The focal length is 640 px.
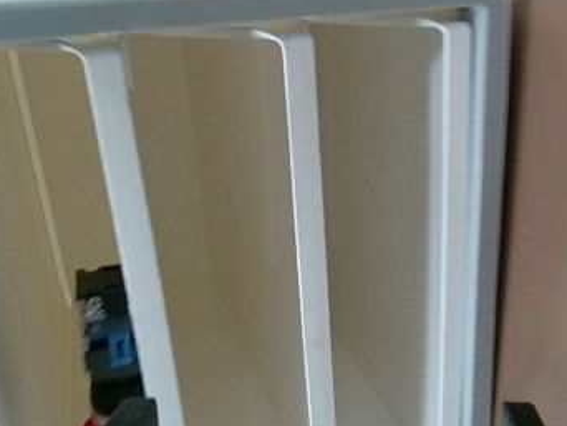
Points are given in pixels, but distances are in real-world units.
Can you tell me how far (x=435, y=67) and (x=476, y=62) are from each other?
1.8 cm

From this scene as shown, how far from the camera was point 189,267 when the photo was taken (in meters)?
0.638

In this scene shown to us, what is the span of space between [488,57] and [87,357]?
0.680 ft

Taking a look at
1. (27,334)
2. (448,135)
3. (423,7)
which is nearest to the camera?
(423,7)

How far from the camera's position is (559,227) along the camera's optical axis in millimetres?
247

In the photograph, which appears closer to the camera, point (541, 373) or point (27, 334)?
point (541, 373)

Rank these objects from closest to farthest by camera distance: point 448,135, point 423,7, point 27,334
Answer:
point 423,7, point 448,135, point 27,334

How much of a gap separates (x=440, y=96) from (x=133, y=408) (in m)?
0.181

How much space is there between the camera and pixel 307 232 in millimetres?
254

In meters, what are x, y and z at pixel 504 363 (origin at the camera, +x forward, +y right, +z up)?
(0.303, 0.108, -0.074)

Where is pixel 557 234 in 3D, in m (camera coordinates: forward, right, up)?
(0.249, 0.111, -0.009)

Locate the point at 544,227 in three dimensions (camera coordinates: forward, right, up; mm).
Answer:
(257, 109, -6)

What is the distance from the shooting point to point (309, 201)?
0.251 metres

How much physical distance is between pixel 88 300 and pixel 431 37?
7.04 inches

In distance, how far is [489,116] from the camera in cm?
26.4

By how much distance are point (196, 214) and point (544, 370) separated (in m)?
0.418

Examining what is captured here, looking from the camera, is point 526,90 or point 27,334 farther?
point 27,334

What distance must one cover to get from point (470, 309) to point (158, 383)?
142 mm

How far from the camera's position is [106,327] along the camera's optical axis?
27.5 centimetres

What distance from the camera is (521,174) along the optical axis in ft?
0.878

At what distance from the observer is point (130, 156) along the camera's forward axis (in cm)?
22.9

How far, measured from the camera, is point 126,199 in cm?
23.3
